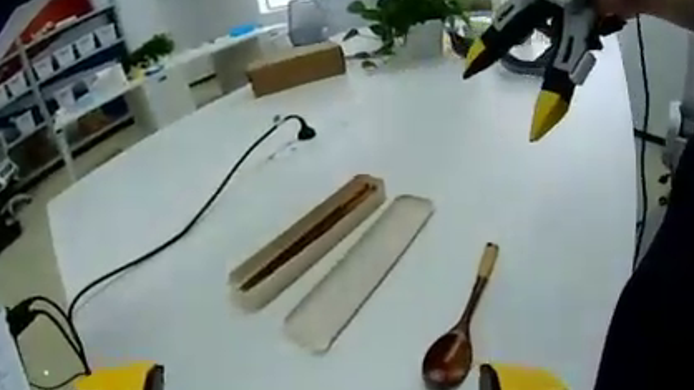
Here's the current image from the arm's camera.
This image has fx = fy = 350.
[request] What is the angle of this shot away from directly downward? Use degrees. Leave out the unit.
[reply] 56
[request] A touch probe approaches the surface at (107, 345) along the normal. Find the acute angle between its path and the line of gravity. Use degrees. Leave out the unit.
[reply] 0
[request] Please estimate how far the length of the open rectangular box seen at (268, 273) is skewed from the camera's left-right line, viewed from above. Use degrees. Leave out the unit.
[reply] 48
